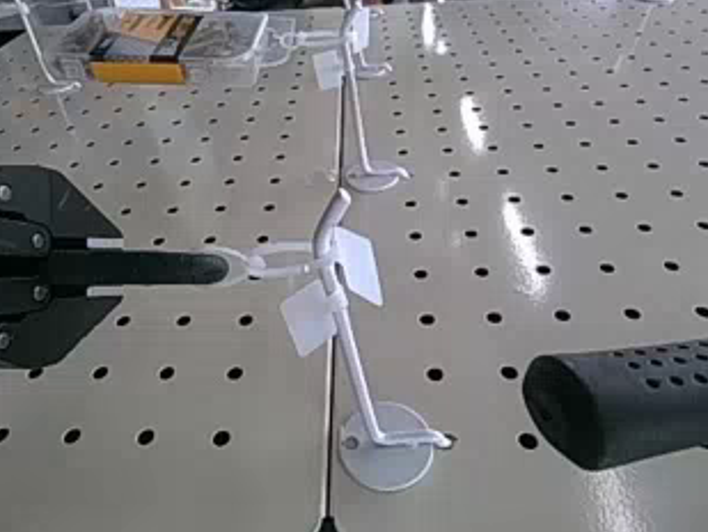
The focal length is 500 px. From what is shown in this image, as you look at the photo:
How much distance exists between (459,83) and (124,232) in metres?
0.286

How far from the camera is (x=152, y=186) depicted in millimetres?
310

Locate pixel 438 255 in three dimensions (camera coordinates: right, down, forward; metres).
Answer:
(0.042, -0.005, 0.253)

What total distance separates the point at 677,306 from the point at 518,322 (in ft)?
0.225

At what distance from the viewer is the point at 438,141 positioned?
34.0 cm

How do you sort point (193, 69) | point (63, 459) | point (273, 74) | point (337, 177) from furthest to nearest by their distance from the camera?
point (273, 74)
point (337, 177)
point (193, 69)
point (63, 459)

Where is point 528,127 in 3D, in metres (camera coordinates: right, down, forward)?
(0.121, -0.097, 0.353)

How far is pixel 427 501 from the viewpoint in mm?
165

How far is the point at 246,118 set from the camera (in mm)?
378

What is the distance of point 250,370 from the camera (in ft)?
0.669

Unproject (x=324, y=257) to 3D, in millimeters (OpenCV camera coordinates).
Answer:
(-8, -2, 126)

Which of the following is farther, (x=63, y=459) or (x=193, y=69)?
(x=193, y=69)

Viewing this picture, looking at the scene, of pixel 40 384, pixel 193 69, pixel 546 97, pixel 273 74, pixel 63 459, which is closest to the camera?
pixel 63 459

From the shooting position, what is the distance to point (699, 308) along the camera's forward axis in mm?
222

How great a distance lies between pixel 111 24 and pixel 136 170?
3.99 inches

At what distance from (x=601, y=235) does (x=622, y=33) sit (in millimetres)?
324

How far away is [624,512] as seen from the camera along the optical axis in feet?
0.528

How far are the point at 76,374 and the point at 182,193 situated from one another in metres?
0.136

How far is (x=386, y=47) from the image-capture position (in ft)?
1.595

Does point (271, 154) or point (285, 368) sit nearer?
point (285, 368)

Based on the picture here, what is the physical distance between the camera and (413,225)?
27.2 centimetres
